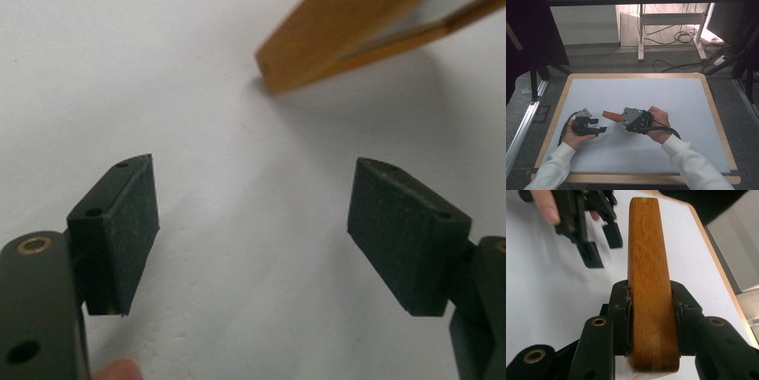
The depth of the wooden block near column 347, row 37 is 11.5 cm.
The depth of point column 100, row 147 is 12.7 cm.
The depth of point column 245, row 184 is 13.4 cm.
The depth of point column 20, row 154 is 11.8 cm.
The depth of point column 389, row 271 is 8.6 cm.
The depth of point column 440, row 347 is 12.1 cm.
